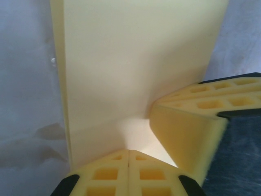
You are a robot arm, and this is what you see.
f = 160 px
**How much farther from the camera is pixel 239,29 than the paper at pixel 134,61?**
56 millimetres.

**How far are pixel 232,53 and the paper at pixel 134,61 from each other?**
111 millimetres.

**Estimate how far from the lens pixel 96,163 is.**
73 millimetres.

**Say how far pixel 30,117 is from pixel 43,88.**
12 millimetres.

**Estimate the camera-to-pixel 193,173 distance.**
63 millimetres.

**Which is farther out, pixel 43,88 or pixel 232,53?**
Pixel 232,53.

